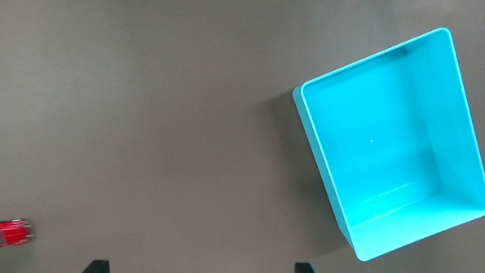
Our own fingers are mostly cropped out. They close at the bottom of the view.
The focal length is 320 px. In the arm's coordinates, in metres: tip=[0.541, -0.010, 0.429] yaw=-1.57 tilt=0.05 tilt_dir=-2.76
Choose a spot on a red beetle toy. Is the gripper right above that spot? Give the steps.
Red beetle toy: at (15, 232)
Spot straight below the gripper: (213, 159)
Offset right in the image ≈ -0.301 m
Offset up in the image ≈ -0.102 m
Image right, in the arm's axes = (cos(yaw), sin(yaw)) = (cos(-1.57), sin(-1.57)) = (0.001, -1.000)
Image up, in the arm's axes = (-sin(yaw), cos(yaw)) = (1.000, 0.001)
Move = offset right × image right + offset up × image up = -0.301 × (0.001, -1.000) + (-0.102) × (1.000, 0.001) = (-0.102, 0.301) m
Target = tip + move = (0.541, -0.010) + (-0.102, 0.301) = (0.439, 0.291) m
Length of the move = √((-0.102)² + 0.301²) = 0.318 m
Lined up (within 0.02 m)? 0.318 ≥ 0.02, so no
